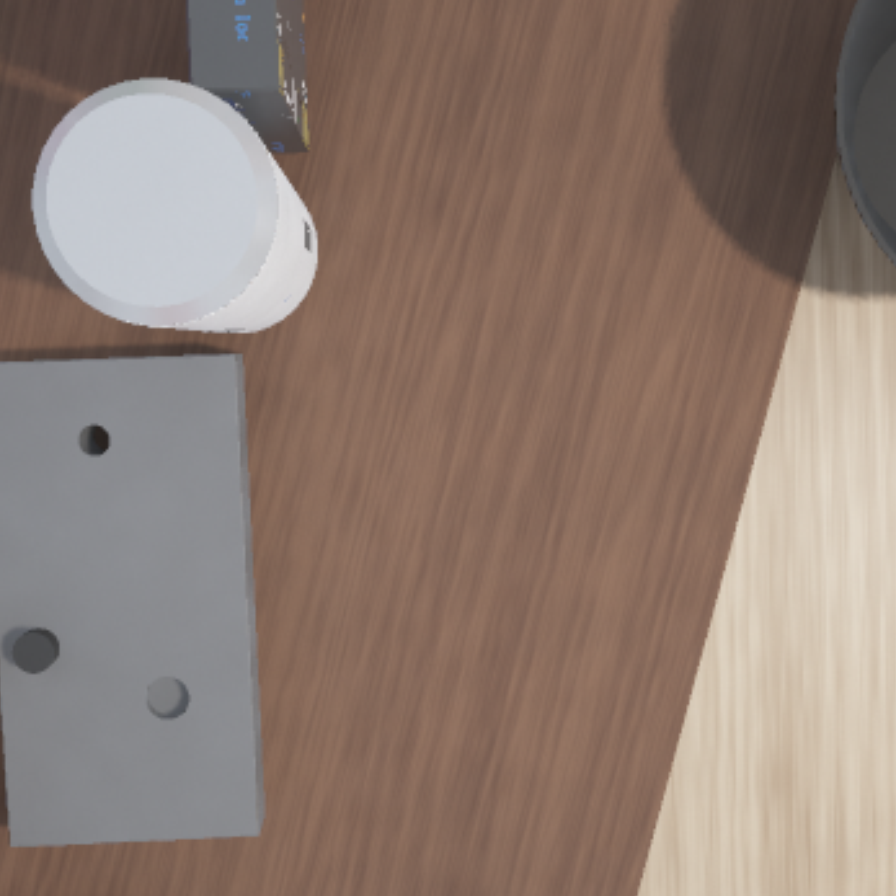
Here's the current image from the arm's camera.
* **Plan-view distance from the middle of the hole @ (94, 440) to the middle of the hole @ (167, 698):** 85 mm
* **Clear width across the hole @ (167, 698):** 14 mm
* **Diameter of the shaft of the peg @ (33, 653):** 13 mm
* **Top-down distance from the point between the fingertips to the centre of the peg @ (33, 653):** 125 mm
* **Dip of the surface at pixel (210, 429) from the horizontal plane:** 0°
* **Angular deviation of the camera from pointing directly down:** 5°
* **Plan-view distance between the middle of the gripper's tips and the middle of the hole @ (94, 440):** 104 mm
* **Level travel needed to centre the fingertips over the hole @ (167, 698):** 96 mm
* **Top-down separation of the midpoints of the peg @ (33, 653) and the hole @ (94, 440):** 68 mm
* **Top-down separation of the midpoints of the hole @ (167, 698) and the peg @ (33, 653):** 43 mm
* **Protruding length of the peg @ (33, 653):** 6 mm
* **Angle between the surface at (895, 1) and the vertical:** 25°
